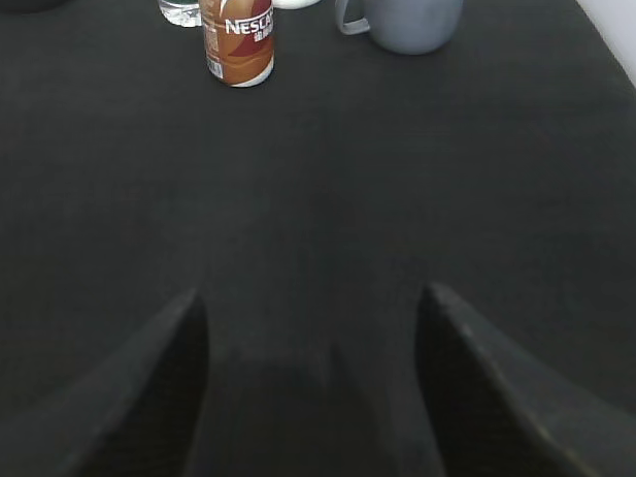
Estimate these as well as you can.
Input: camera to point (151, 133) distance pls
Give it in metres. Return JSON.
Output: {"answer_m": 0.349}
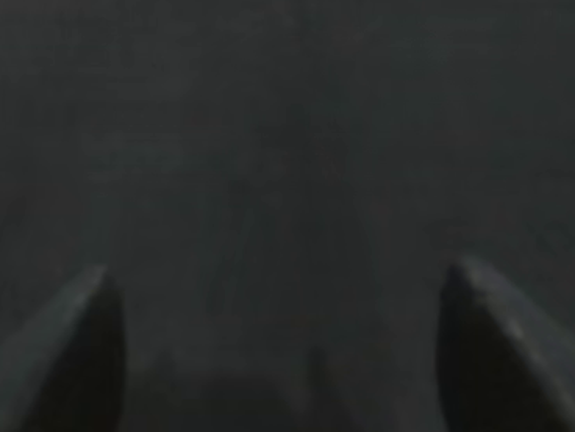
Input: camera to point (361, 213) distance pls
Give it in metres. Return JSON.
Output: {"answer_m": 0.295}
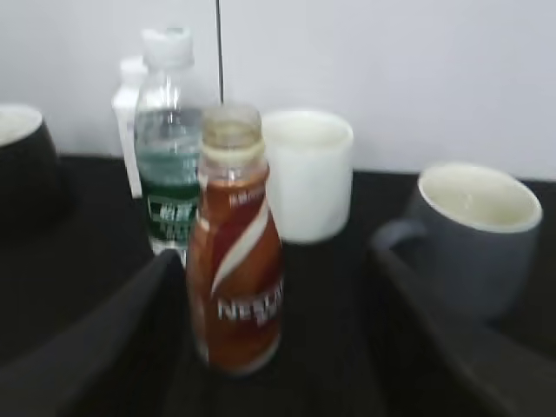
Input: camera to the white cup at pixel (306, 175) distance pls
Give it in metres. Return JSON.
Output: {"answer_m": 0.346}
